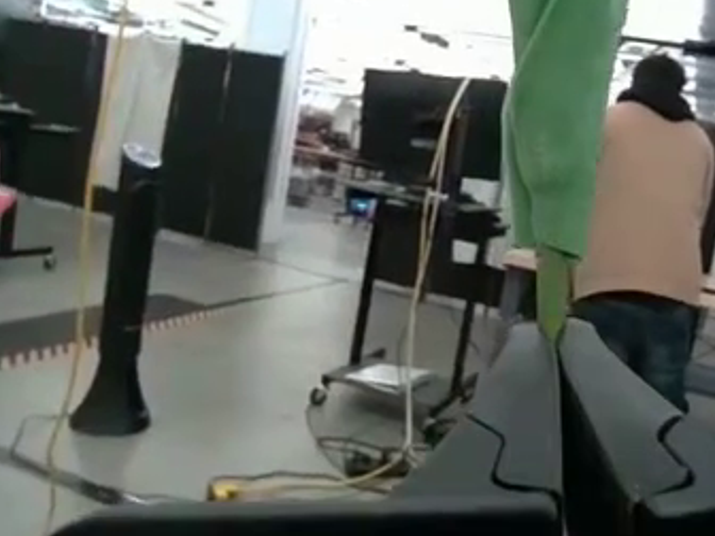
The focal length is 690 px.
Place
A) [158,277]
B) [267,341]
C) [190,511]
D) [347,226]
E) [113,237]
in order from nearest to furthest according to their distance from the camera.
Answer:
1. [190,511]
2. [113,237]
3. [267,341]
4. [158,277]
5. [347,226]

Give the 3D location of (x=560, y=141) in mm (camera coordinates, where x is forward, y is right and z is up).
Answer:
(95, 29, 18)

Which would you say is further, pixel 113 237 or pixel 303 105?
pixel 303 105

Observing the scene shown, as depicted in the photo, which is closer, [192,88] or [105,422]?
[105,422]

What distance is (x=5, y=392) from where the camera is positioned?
282.3 cm

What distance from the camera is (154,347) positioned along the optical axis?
136.95 inches

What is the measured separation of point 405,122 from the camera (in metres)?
2.80

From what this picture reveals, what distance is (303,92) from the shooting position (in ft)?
17.00

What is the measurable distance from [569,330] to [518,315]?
8.997 ft

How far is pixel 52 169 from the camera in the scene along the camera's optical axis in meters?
5.22

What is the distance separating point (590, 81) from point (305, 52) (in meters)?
5.22

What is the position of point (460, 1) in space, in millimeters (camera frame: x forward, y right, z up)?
(4471, 692, 1789)

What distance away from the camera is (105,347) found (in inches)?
102.41

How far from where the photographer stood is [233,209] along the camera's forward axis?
17.887ft

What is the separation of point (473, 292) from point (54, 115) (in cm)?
327.5

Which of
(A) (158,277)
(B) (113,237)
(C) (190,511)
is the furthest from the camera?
(A) (158,277)

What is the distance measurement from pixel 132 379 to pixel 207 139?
3094 millimetres

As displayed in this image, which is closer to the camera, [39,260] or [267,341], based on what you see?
[267,341]

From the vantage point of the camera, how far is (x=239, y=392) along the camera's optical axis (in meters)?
3.08

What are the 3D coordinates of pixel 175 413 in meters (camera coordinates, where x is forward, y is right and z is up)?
(2.807, -0.673, -0.554)

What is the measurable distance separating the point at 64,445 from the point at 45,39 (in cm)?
322.8

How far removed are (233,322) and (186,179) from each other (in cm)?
189.4

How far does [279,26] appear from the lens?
5074 millimetres
